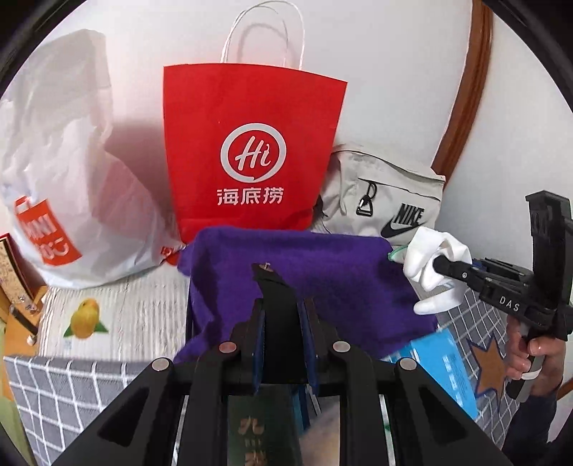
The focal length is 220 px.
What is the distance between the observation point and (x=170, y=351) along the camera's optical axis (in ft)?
0.722

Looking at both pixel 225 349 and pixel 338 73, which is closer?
pixel 225 349

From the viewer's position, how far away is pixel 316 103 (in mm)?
233

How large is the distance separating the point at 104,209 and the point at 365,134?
1.660ft

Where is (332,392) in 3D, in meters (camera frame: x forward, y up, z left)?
(0.067, -0.053, -0.018)

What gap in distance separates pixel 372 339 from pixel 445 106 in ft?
2.161

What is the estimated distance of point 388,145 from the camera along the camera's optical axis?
46.7 cm

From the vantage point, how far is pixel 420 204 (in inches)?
15.57

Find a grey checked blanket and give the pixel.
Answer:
[72, 387]

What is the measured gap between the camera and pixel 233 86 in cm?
19.3

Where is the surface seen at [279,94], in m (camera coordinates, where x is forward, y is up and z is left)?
(0.214, 0.182, 0.004)

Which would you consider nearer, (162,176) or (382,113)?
(162,176)

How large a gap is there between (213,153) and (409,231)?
0.401m

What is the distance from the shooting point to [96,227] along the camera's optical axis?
17.2 centimetres

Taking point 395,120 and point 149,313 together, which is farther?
point 395,120

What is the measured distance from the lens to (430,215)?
42.0 cm

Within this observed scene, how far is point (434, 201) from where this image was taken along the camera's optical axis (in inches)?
16.53

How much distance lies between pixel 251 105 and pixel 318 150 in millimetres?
114
